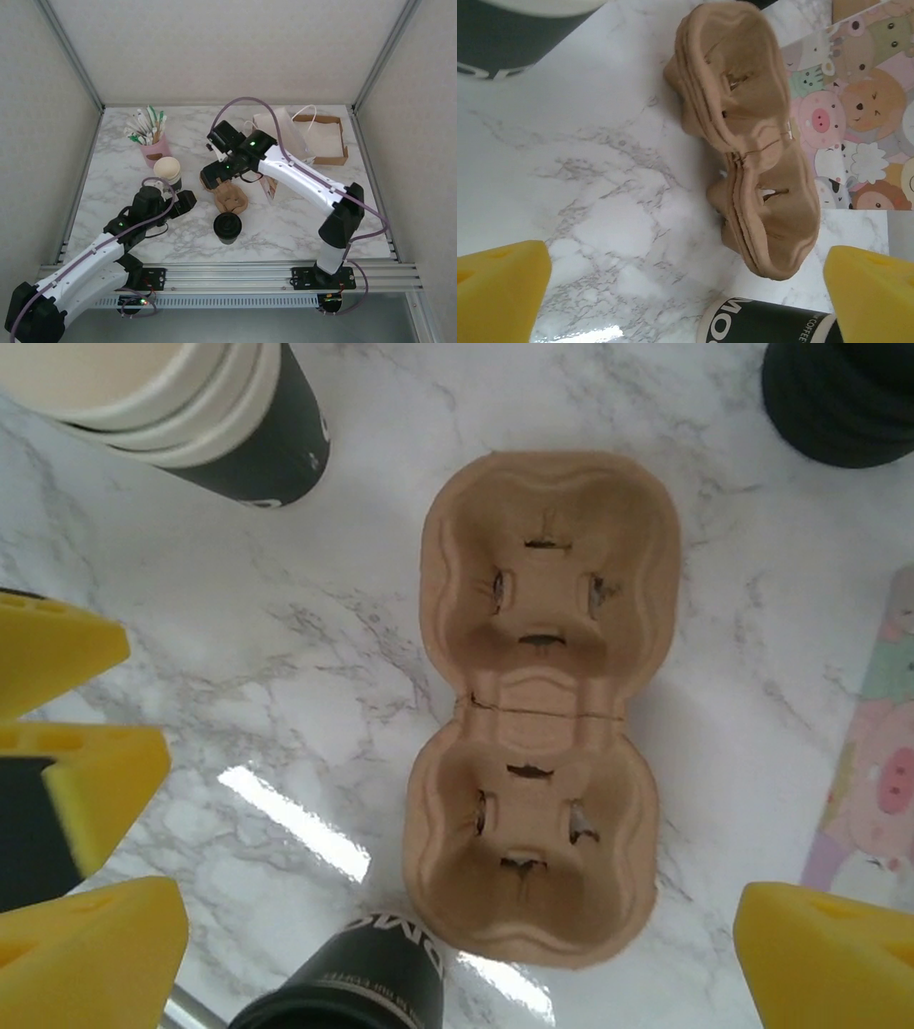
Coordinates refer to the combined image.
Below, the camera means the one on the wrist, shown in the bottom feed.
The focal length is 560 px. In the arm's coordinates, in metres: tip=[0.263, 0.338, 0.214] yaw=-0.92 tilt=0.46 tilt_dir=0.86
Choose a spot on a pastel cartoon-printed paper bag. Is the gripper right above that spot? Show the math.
Pastel cartoon-printed paper bag: at (885, 757)
Where the gripper would land: (500, 773)
Offset right in the image ≈ 0.187 m
Offset up in the image ≈ 0.007 m
Image right, in the arm's axes = (cos(yaw), sin(yaw)) = (cos(-0.92), sin(-0.92)) = (0.606, -0.796)
Image up, in the arm's axes = (-sin(yaw), cos(yaw)) = (0.796, 0.606)
Move = offset right × image right + offset up × image up = 0.187 × (0.606, -0.796) + 0.007 × (0.796, 0.606) = (0.119, -0.145) m
Goal = tip + move = (0.263, 0.338) + (0.119, -0.145) = (0.382, 0.193) m
Length of the move = √(0.119² + (-0.145)²) = 0.188 m
Lined up (within 0.02 m)? 0.188 ≥ 0.02, so no
